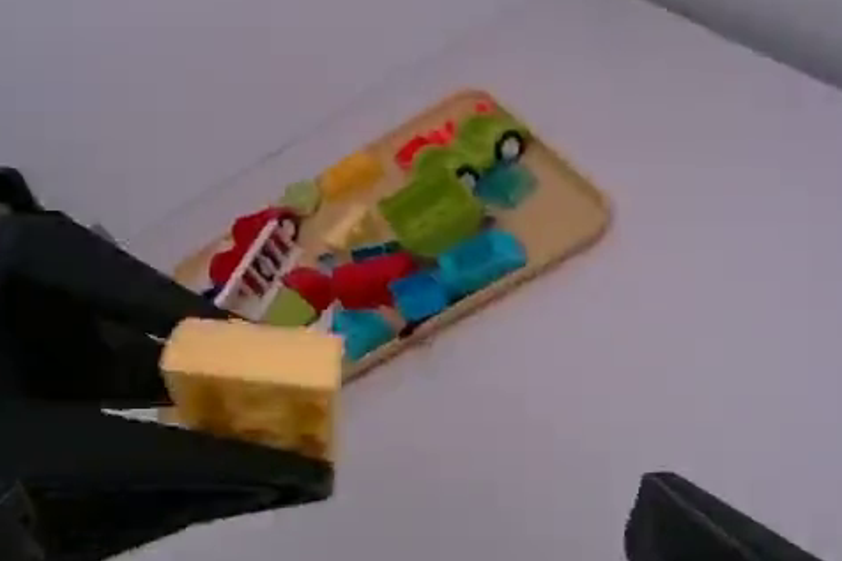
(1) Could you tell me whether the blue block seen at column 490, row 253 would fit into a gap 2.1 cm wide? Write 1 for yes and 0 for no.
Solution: 0
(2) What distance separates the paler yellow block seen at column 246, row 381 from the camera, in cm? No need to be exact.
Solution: 13
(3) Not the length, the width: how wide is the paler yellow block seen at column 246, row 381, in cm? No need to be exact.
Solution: 3
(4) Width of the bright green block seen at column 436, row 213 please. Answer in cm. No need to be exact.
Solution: 6
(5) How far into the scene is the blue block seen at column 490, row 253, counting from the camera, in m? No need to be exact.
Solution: 0.48
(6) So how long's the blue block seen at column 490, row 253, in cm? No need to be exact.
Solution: 6
